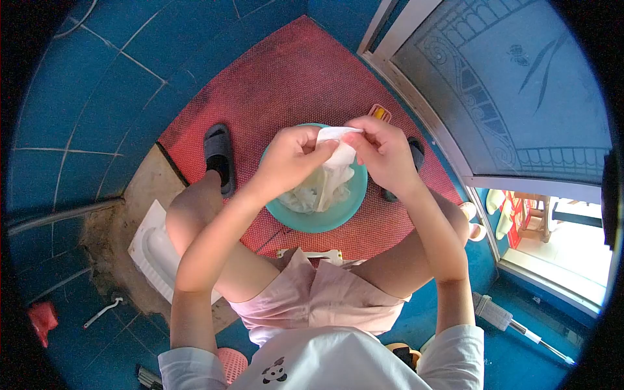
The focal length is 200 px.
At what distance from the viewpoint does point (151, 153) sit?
0.617m

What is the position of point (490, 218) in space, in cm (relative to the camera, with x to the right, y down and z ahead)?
(94.7, 10.3, 74.2)

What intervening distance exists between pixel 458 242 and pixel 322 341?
0.238 m

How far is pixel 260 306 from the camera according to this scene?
0.377 meters

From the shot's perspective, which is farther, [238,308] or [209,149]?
[209,149]

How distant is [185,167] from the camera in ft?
2.114

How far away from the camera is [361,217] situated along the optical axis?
29.90 inches

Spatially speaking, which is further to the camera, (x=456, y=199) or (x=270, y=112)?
(x=456, y=199)

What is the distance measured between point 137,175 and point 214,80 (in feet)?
1.688

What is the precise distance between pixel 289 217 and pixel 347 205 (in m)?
0.185

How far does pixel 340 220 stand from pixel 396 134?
0.437 meters

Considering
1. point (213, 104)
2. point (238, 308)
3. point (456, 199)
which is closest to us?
point (238, 308)

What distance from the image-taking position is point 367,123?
209mm

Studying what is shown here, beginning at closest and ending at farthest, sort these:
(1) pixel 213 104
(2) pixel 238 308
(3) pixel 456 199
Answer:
(2) pixel 238 308
(1) pixel 213 104
(3) pixel 456 199

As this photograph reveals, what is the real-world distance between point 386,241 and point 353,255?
0.149m

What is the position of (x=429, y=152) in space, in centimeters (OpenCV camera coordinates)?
(48.6, -19.5, 71.1)

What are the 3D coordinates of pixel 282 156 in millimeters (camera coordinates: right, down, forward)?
(-32, -46, 211)

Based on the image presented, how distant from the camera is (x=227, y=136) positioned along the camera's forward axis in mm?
670

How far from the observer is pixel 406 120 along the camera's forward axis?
69.7cm

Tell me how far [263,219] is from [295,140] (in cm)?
55.4

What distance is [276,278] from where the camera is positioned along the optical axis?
43.4cm

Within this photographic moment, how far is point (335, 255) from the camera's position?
71.2 cm
